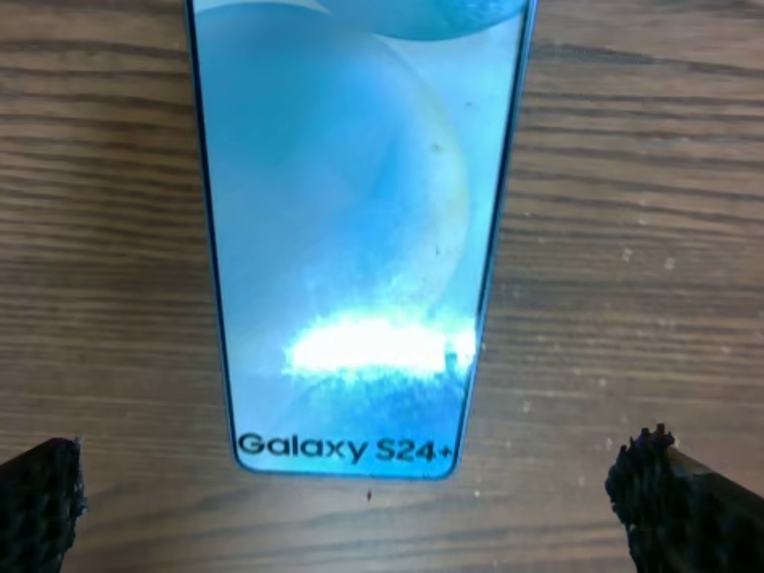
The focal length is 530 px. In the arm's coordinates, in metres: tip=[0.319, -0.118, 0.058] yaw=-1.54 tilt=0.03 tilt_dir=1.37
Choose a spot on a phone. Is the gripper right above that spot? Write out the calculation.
Phone: at (349, 272)
Spot straight below the gripper: (337, 320)
Gap right in the image ~ 0.003 m
Gap up in the image ~ 0.015 m
Image right, in the arm's axes = (cos(yaw), sin(yaw)) = (cos(-1.54), sin(-1.54)) = (0.031, -1.000)
Image up, in the arm's axes = (-sin(yaw), cos(yaw)) = (1.000, 0.031)
Move = gap right * image right + gap up * image up = 0.003 * (0.031, -1.000) + 0.015 * (1.000, 0.031) = (0.015, -0.003) m
New position = tip + move = (0.319, -0.118) + (0.015, -0.003) = (0.334, -0.121) m
Length of the move = sqrt(0.015**2 + (-0.003)**2) = 0.015 m
Lined up (within 0.02 m)? 0.015 < 0.02, so yes
